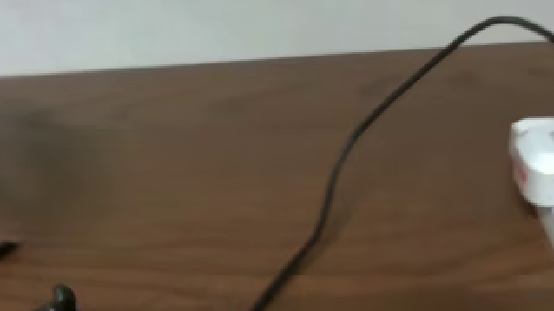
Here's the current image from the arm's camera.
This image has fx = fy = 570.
what depth is point (490, 32) at
Answer in meters. Answer in JSON.

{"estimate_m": 0.579}

what depth is point (89, 134) at
Answer in meters. Answer in JSON.

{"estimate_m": 0.533}

what depth is point (256, 136) at
Answer in meters. Answer in JSON.

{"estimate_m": 0.488}

what depth is point (336, 4) at
Answer in meters. Answer in JSON.

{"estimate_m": 0.583}

what depth is point (136, 176) at
Answer in meters. Answer in JSON.

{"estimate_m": 0.462}

what depth is point (230, 292) at
Answer in meters. Answer in JSON.

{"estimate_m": 0.340}

Compute the depth of point (332, 292) in camera coordinates. Answer in meters. Answer in JSON.

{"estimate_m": 0.326}

